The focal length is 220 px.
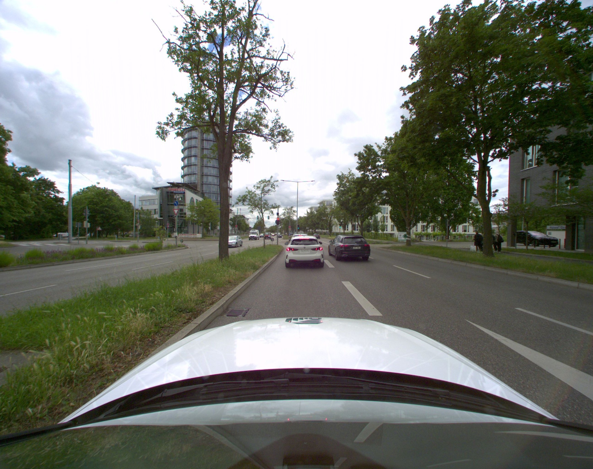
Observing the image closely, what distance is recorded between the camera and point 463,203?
107ft

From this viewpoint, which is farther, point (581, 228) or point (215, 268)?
point (581, 228)

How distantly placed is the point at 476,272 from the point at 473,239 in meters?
10.6

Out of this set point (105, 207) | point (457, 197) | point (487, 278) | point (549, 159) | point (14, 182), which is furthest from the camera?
point (105, 207)

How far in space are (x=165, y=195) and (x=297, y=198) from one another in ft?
156

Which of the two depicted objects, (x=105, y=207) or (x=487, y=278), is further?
(x=105, y=207)

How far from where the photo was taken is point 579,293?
5399 mm

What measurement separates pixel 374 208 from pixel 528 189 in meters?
17.7

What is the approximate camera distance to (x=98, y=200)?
4958cm

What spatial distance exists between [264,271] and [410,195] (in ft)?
59.7

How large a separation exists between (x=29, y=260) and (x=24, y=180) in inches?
772

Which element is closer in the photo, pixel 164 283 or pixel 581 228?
pixel 164 283

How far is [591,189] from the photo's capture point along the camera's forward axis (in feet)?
41.5

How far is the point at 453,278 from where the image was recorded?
7.26 m

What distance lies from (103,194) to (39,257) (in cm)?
5007

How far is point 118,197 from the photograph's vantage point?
61.5 m

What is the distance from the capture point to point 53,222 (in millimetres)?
62407

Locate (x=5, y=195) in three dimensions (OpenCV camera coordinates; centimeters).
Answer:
(-2896, -367, 2179)

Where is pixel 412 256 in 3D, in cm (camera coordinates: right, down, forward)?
(716, 146, 1415)

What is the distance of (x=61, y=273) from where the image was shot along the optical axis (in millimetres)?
9474

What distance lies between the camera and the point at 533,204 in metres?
15.6

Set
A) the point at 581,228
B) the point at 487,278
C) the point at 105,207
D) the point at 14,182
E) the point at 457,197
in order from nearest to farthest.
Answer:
the point at 487,278, the point at 581,228, the point at 14,182, the point at 457,197, the point at 105,207

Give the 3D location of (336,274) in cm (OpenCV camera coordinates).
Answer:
(135, 153, 839)
